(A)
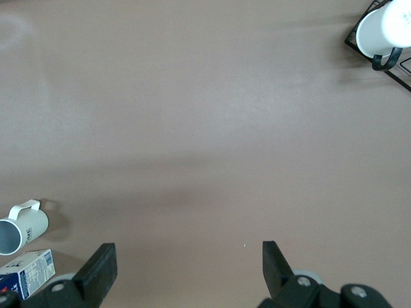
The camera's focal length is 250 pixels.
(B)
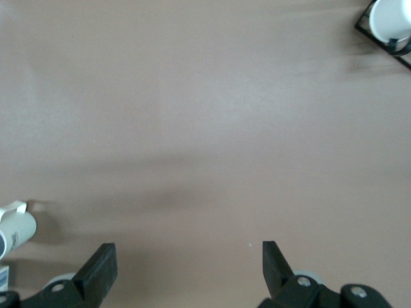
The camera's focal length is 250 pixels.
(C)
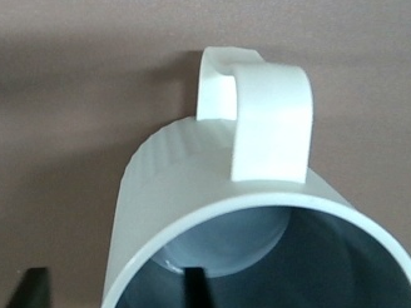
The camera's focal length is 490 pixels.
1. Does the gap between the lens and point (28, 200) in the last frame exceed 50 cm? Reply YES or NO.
NO
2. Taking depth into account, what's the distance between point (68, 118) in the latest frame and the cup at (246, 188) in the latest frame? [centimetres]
About 9.8 cm
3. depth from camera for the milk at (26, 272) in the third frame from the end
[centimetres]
About 55.7 cm
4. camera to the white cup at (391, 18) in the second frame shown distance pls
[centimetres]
About 43.1 cm
